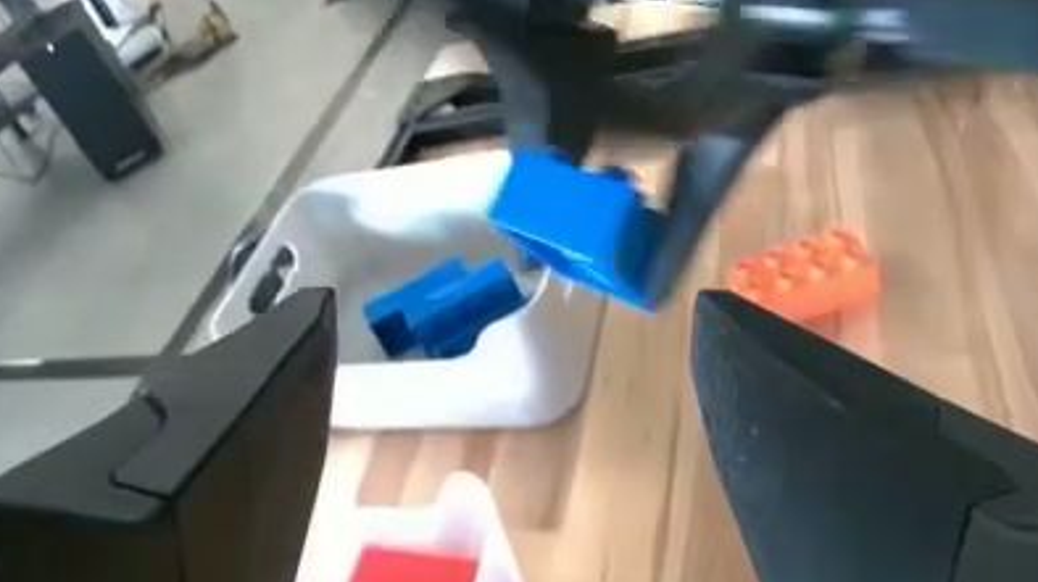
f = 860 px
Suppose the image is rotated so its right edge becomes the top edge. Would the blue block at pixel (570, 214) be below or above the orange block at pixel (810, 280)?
below
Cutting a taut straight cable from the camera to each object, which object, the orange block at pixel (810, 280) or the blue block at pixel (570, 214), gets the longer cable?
the orange block
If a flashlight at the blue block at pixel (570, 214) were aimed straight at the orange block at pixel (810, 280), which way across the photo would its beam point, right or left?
right
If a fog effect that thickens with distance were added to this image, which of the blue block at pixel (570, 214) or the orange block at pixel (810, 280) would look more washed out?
the orange block
